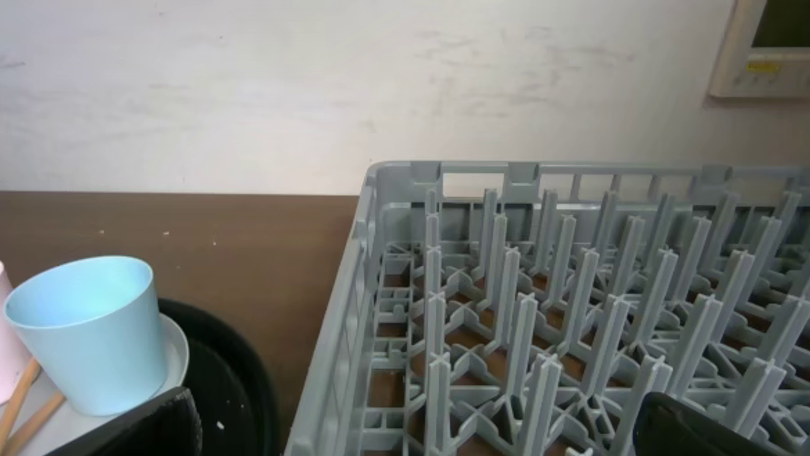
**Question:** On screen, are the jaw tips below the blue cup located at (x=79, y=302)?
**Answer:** yes

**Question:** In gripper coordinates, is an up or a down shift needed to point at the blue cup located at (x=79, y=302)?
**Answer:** down

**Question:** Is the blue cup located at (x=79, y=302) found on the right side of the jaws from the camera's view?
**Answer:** no

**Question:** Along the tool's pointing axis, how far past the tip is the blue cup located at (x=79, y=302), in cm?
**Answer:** roughly 18.2 centimetres

